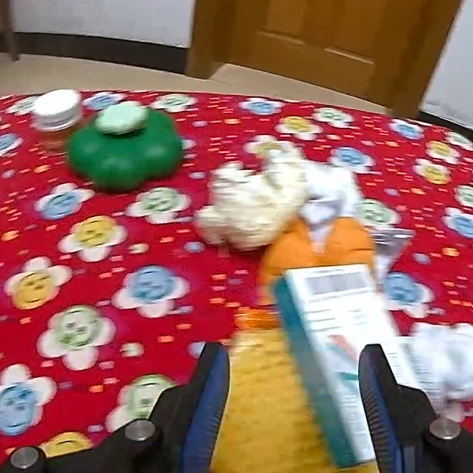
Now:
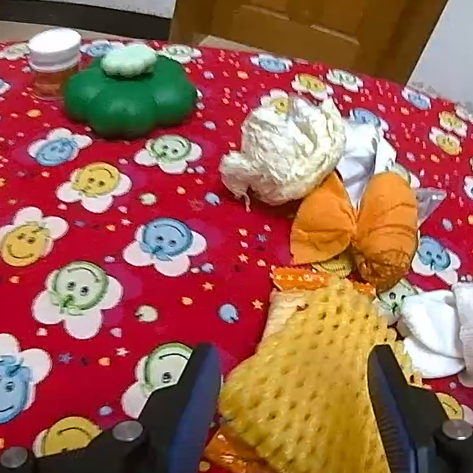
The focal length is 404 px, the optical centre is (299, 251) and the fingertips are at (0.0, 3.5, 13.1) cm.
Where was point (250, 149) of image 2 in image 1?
[218, 203]
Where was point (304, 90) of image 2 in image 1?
[290, 132]
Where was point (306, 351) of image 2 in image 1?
[264, 384]
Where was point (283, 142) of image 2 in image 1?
[245, 197]
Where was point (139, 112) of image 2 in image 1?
[130, 168]
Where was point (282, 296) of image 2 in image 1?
[243, 335]
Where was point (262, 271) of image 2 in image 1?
[230, 312]
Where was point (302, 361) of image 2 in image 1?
[260, 393]
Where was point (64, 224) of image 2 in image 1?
[67, 272]
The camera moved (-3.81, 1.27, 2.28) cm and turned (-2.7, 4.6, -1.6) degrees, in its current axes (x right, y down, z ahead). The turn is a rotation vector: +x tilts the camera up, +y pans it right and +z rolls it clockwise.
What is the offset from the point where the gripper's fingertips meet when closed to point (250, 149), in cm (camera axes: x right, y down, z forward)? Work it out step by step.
Same point in image 1: (218, 203)
Lens distortion: small
Corrected for the turn = (218, 203) rotated by (2.7, -4.6, 1.6) degrees = (185, 180)
Parallax in x = 185 − 250 = -65 px
Pixels from centre = 185 − 299 = -114 px
Depth = (focal length × move right − pixels from centre × move ahead) / parallax = (404 × (-3.81) − (-114) × 2.28) / (-65) = (-1539.24 − (-259.92)) / (-65) = -1279.32 / (-65) = 19.7 cm
Right of the camera ≈ -2.5 cm
Down from the camera ≈ -5.1 cm
From the fingertips = (right, down, depth) − fingertips = (-2.5, -5.1, 19.7) − (0.0, 3.5, 13.1) = (-2.5, -8.6, 6.6) cm
If I closed now, would that point be between the fingertips? no
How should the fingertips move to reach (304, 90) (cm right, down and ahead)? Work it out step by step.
Same point in image 1: (290, 132)
Lens distortion: small
Corrected for the turn = (290, 132) rotated by (2.7, -4.6, 1.6) degrees = (261, 110)
Parallax in x = 261 − 304 = -43 px
Pixels from centre = 261 − 299 = -38 px
Depth = (focal length × move right − pixels from centre × move ahead) / parallax = (404 × (-3.81) − (-38) × 2.28) / (-43) = (-1539.24 − (-86.64)) / (-43) = -1452.6 / (-43) = 33.8 cm
Right of the camera ≈ 0.4 cm
Down from the camera ≈ -14.1 cm
From the fingertips = (right, down, depth) − fingertips = (0.4, -14.1, 33.8) − (0.0, 3.5, 13.1) = (0.4, -17.6, 20.7) cm
If I closed now, would that point be between the fingertips? no
